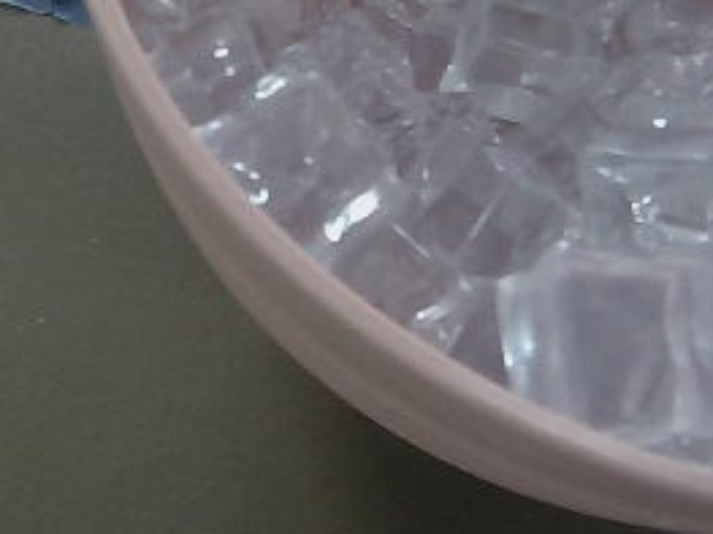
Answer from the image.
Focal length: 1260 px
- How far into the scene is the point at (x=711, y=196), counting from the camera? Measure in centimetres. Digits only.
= 20.6
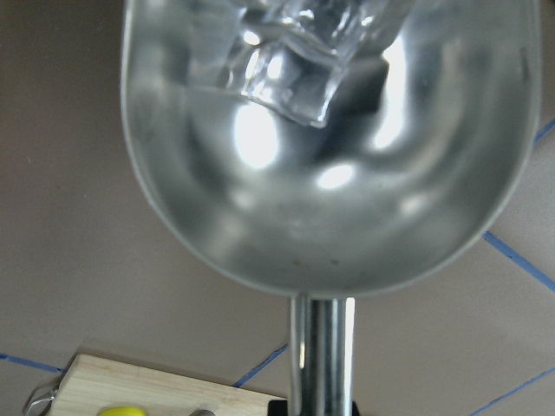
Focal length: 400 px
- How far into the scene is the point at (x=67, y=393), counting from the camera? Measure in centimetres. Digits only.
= 43.4
